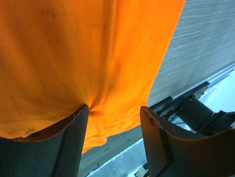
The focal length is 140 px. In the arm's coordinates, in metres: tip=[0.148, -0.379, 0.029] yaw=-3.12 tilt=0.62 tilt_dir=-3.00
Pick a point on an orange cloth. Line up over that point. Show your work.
Orange cloth: pixel (84, 55)
Where the gripper would land: (107, 99)
Gap right in the image ≈ -0.017 m
Gap up in the image ≈ 0.060 m
Image right, in the arm's axes = (cos(yaw), sin(yaw)) = (cos(-3.12), sin(-3.12)) = (-1.000, -0.022)
Image up, in the arm's axes = (-sin(yaw), cos(yaw)) = (0.022, -1.000)
Move = gap right × image right + gap up × image up = -0.017 × (-1.000, -0.022) + 0.060 × (0.022, -1.000) = (0.018, -0.060) m
New position = tip + move = (0.148, -0.379) + (0.018, -0.060) = (0.166, -0.439) m
Length of the move = √(0.018² + (-0.060)²) = 0.063 m
Lined up before moving (within 0.02 m)? 0.063 ≥ 0.02, so no
